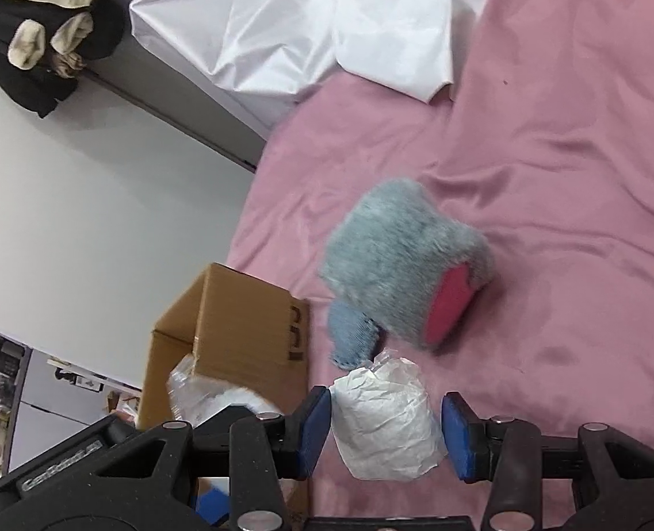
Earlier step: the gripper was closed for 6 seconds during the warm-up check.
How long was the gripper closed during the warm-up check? 6 seconds
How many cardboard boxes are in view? There is one cardboard box.
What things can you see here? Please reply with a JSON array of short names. ["gripper", "crumpled white wad", "fuzzy grey plush item", "cardboard box", "pink sheet", "white fabric", "clear plastic", "dark clothing or fabric"]
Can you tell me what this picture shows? A black gripper with blue pads is at a crumpled white wad above a pink sheet, with a fuzzy grey plush item and an open cardboard box nearby.
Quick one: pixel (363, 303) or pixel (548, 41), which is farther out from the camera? pixel (548, 41)
